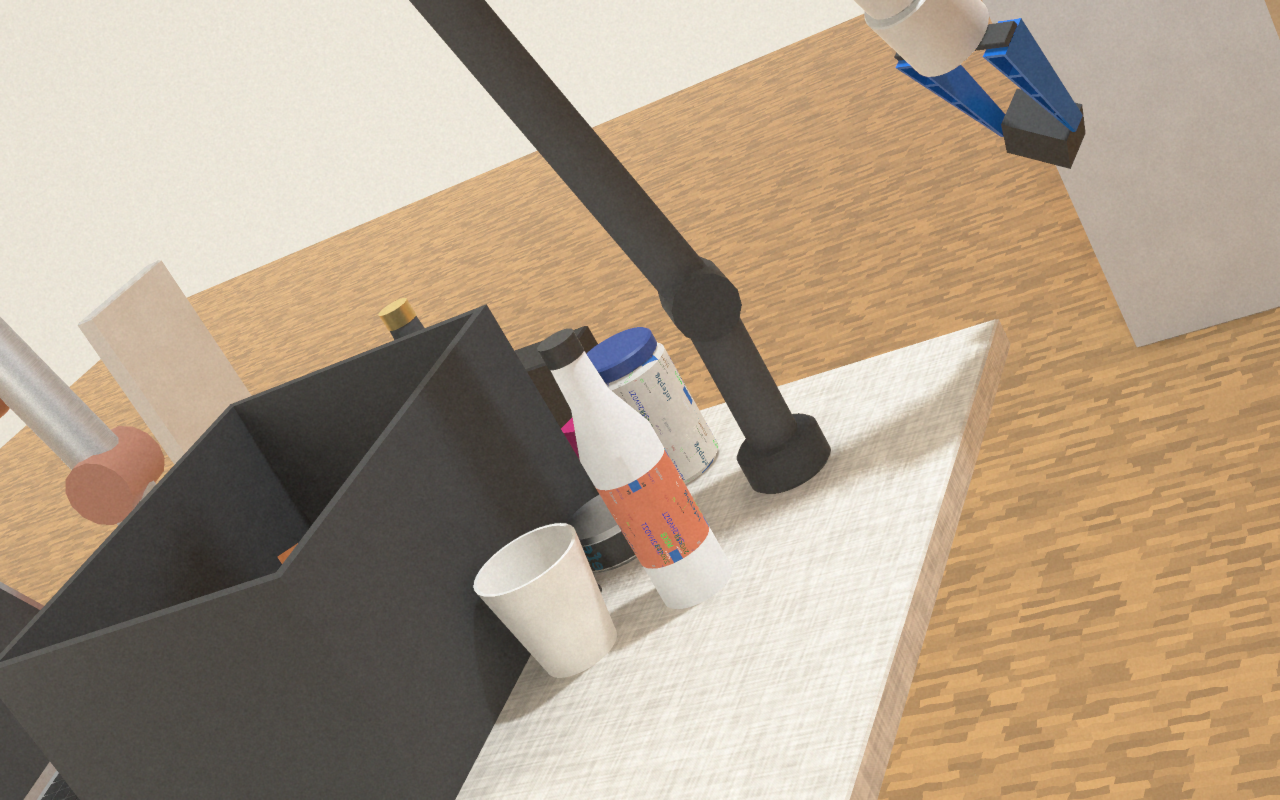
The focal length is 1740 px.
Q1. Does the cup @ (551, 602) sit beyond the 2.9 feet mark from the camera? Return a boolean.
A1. True

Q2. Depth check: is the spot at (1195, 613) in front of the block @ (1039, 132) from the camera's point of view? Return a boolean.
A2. False

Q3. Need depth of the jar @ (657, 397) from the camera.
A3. About 4.9 feet.

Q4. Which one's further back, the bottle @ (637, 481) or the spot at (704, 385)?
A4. The spot at (704, 385).

